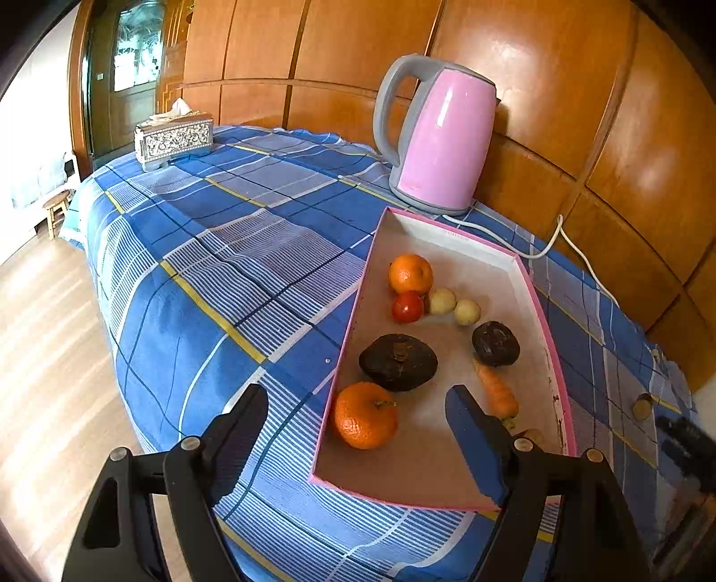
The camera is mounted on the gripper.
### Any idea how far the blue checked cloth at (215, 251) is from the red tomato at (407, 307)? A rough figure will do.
194 mm

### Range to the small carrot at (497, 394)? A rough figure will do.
180 mm

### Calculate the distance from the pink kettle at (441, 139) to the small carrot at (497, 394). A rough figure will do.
337 mm

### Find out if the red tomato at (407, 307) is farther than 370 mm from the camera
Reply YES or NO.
NO

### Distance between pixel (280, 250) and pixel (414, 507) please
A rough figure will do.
245 mm

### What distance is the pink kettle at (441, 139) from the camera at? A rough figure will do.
320 mm

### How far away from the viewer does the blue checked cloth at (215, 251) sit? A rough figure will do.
247 mm

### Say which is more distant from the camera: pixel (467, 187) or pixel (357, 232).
Pixel (467, 187)

